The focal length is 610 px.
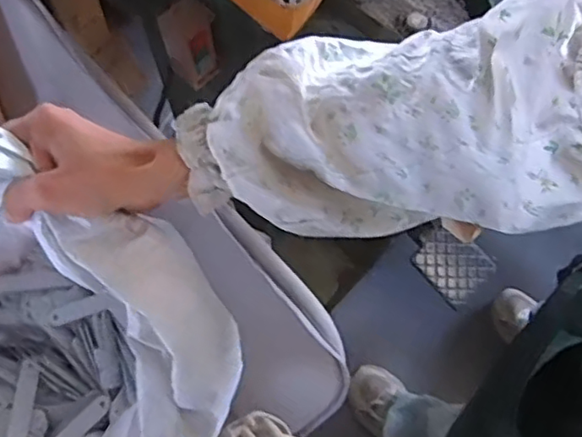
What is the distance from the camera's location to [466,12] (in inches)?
25.99

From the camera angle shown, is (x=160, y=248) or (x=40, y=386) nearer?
(x=160, y=248)

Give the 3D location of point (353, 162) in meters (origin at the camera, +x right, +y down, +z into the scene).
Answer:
(0.038, -0.036, 0.373)

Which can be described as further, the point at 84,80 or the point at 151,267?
the point at 84,80

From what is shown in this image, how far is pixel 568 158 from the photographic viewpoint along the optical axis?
316 mm

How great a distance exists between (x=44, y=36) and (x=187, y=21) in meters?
0.15

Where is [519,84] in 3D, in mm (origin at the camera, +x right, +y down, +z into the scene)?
(120, -72, 316)

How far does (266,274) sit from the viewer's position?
0.54 metres

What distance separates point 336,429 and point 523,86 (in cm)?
112.3

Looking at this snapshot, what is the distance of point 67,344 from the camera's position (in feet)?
1.95

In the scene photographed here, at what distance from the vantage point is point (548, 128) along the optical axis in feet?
0.98

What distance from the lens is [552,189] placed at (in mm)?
320

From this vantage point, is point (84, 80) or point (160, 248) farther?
point (84, 80)

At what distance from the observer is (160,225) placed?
422mm

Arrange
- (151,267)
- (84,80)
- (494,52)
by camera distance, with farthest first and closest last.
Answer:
(84,80), (151,267), (494,52)

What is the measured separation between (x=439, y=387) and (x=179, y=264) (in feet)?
3.74

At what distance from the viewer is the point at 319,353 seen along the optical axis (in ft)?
1.77

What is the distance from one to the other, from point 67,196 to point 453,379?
4.128 feet

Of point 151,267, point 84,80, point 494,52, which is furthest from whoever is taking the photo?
point 84,80

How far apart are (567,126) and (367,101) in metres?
0.11

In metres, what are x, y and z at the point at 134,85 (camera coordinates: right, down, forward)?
(-0.406, -0.348, 1.547)

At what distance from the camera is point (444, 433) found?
35.32 inches

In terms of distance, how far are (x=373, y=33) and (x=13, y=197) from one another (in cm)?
35.3
